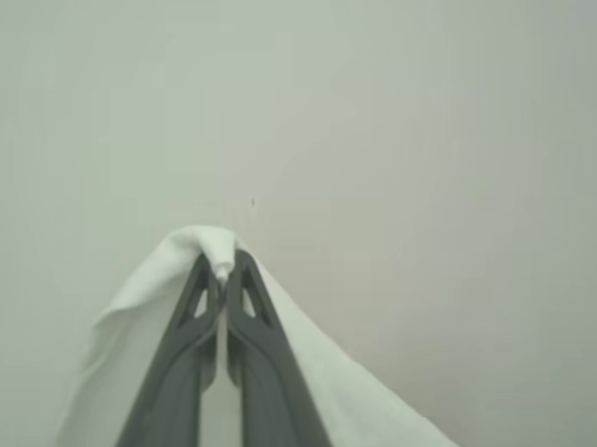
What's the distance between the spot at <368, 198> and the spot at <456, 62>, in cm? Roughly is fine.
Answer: 16 centimetres
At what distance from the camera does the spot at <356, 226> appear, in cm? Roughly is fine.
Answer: 45 centimetres
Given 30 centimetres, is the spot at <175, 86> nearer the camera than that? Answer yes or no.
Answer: no
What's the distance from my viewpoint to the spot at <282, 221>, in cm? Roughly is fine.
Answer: 43 centimetres
